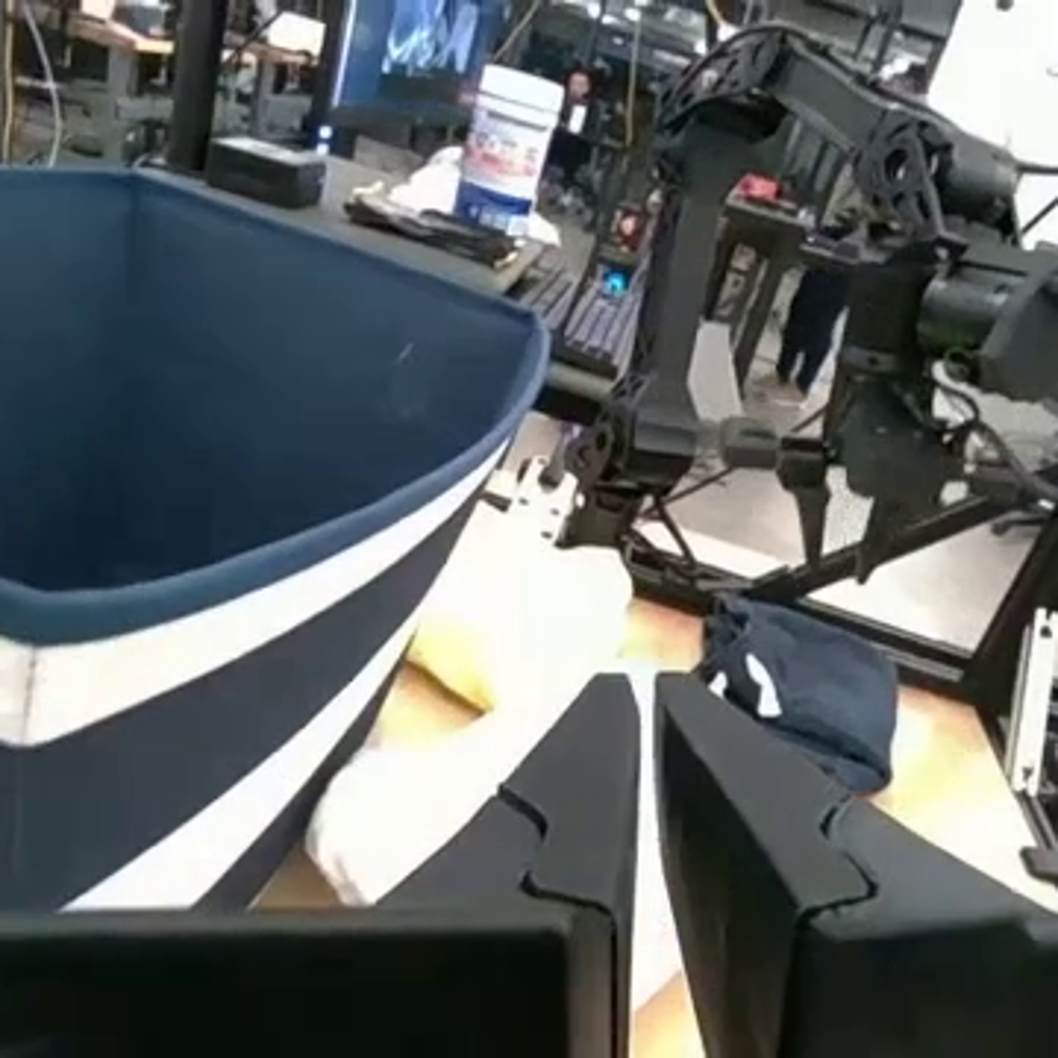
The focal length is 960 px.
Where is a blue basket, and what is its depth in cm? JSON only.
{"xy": [54, 436], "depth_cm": 54.6}
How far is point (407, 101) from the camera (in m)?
1.195
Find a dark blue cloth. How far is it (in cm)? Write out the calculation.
Position in the image: (830, 674)
Opposite edges: (715, 611), (891, 739)
Apparent size = sqrt((891 - 715)^2 + (739 - 611)^2) = 218 px
Real size: about 16.2 cm
Depth = focal length * real size / apparent size = 960 * 16.2 / 218 = 71.3 cm
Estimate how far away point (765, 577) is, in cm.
83.8
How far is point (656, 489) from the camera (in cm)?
82.7
